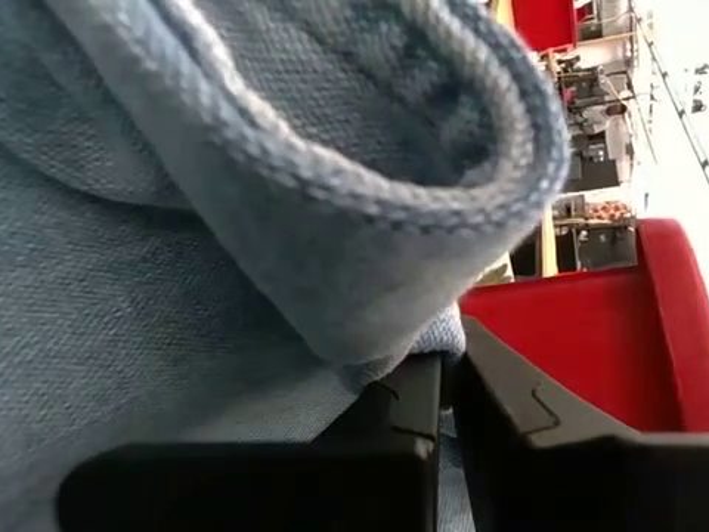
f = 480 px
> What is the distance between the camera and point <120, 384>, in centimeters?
approx. 8 centimeters
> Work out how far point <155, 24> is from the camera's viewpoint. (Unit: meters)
approx. 0.06 meters
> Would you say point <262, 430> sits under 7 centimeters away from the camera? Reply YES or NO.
NO
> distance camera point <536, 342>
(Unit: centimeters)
approx. 18 centimeters
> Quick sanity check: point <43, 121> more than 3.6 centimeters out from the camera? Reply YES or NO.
YES
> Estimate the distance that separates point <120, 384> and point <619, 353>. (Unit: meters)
approx. 0.15 meters
